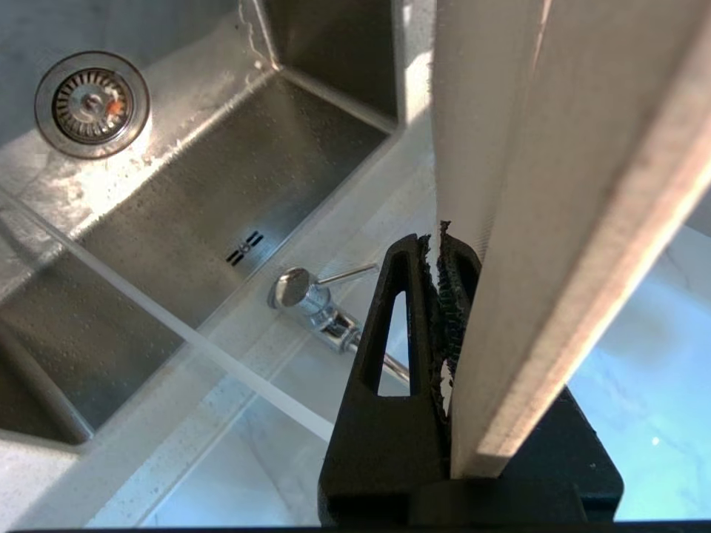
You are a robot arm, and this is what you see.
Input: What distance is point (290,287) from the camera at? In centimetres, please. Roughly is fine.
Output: The depth is 50 centimetres.
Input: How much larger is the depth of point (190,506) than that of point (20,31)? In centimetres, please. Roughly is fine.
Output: 10 centimetres behind.
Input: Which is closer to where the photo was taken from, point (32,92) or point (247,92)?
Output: Point (32,92), it seems.
